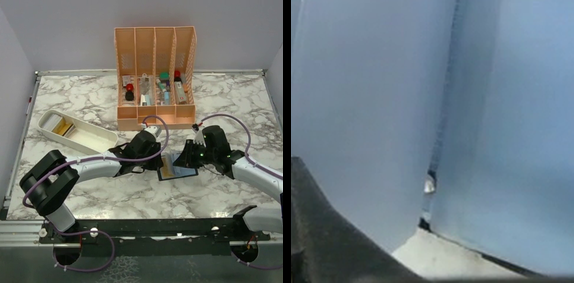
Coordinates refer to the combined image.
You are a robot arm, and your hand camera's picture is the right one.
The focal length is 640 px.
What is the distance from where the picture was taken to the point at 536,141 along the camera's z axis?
17.3 cm

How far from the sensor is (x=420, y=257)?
21.1 centimetres

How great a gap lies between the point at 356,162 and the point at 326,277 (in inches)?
3.26

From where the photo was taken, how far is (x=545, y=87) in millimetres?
169

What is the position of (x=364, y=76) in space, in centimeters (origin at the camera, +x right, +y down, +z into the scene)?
(-1.6, -1.5, 15.2)

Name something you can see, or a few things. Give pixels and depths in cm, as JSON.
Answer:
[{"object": "bluish pocket leaf", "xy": [343, 55], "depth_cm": 14.4}]

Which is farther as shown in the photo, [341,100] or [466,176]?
[466,176]

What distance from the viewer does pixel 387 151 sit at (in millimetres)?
168

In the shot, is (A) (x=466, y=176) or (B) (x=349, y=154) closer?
(B) (x=349, y=154)

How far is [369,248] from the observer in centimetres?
9.1

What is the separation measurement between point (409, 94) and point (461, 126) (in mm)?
21

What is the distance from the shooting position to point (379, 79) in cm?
15.6

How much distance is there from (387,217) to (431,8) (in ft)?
0.19

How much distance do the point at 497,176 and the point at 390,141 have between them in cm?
3.2

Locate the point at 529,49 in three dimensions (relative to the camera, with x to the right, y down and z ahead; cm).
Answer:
(2.3, -2.3, 16.8)

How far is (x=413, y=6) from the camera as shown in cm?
15.7

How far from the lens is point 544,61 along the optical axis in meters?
0.17
